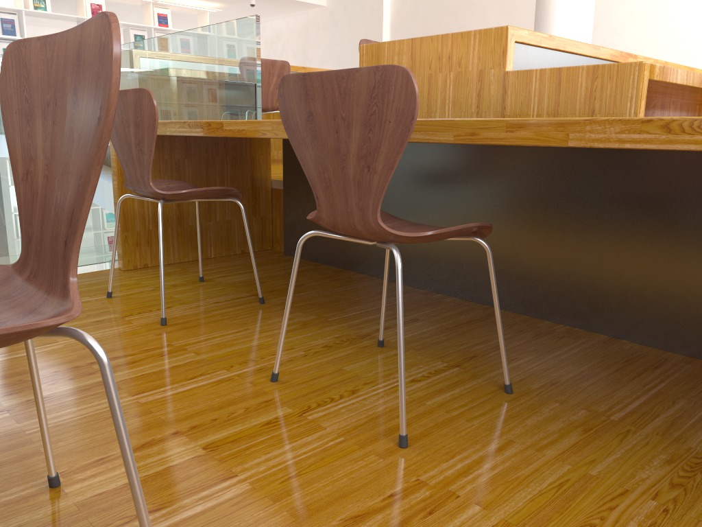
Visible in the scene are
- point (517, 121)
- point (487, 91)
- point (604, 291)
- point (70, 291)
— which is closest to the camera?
point (70, 291)

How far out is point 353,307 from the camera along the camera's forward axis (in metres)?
2.04

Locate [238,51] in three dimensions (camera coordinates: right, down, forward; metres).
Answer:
(-0.56, -1.05, 3.02)

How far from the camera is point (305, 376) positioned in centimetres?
147

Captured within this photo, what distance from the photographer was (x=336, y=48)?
28.6ft

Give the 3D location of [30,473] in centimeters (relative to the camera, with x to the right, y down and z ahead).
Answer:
(-55, 36, 104)

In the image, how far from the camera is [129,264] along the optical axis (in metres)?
2.53

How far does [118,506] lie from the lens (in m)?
0.95

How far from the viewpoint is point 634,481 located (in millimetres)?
1041

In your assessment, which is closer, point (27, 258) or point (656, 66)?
point (27, 258)

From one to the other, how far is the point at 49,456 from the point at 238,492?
0.31 metres

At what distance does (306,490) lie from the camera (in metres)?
1.00

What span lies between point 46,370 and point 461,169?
1.40 m

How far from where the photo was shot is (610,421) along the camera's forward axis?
126 centimetres

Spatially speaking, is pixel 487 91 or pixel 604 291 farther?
pixel 487 91

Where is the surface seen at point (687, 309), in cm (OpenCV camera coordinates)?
(90, 12, 162)

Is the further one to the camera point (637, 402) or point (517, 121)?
point (637, 402)

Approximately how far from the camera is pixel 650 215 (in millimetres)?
1656

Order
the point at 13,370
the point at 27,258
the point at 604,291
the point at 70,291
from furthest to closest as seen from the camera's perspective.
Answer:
the point at 604,291, the point at 13,370, the point at 27,258, the point at 70,291

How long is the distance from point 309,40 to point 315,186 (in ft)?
27.8

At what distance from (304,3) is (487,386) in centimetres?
823

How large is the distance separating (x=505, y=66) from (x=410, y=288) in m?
0.87

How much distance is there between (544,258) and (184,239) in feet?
5.11
